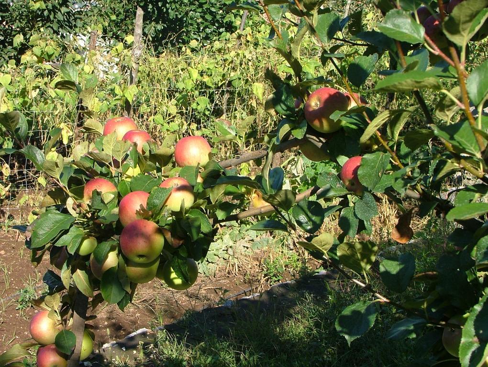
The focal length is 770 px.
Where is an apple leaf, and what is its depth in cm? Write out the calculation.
Position in the image: (402, 26)
Endpoints: (384, 19), (423, 37)
Size in pixels = √((423 - 384)² + (37 - 19)²) = 43 px
Physical size ≈ 6.0 cm
Distance from the camera = focal length · physical size / size in pixels = 770 · 6.0 / 43 = 107.4 cm
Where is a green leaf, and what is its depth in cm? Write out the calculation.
Position in the image: (409, 81)
Endpoints: (376, 84), (438, 79)
Size in pixels = √((438 - 376)² + (84 - 79)²) = 62 px
Physical size ≈ 8.1 cm
Distance from the camera = focal length · physical size / size in pixels = 770 · 8.1 / 62 = 100.6 cm
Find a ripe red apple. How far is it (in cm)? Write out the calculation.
Position in the image: (324, 108)
Endpoints: (315, 128), (335, 89)
Size in pixels = √((335 - 315)² + (128 - 89)²) = 44 px
Physical size ≈ 8.4 cm
Distance from the camera = focal length · physical size / size in pixels = 770 · 8.4 / 44 = 147.0 cm
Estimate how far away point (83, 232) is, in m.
1.549
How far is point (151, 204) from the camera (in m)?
1.475
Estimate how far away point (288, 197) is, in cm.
136.0
